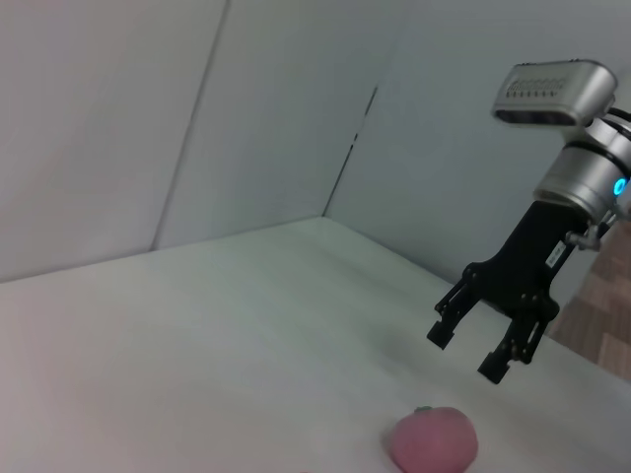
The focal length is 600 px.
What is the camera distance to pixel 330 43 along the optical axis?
2.408 feet

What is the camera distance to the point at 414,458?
0.42m

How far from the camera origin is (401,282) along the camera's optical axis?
806 millimetres

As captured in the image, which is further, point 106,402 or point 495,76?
point 495,76

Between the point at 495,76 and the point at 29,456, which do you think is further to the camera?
the point at 495,76

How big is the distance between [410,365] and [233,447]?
25.0cm

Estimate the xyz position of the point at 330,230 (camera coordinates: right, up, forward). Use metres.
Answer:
(0.033, 0.014, 0.910)

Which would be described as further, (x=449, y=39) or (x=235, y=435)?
(x=449, y=39)

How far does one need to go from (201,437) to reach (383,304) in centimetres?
35.7

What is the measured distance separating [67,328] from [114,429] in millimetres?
109

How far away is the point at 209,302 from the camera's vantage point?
0.57 m

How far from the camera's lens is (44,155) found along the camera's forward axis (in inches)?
17.88

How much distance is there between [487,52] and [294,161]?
307 millimetres

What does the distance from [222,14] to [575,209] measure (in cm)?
34.4

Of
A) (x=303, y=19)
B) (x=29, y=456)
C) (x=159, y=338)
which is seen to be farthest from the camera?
(x=303, y=19)

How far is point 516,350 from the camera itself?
44.2cm

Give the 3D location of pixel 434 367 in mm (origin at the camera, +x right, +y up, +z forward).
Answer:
(128, -131, 616)

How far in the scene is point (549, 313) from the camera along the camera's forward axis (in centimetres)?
44.4

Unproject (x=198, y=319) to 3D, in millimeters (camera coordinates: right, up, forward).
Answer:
(-98, -72, 533)

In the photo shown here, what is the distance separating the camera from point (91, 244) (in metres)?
0.54

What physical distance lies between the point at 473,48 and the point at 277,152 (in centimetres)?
32.4

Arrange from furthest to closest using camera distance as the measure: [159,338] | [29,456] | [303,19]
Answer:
[303,19], [159,338], [29,456]

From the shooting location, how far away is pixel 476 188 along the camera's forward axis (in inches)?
33.78
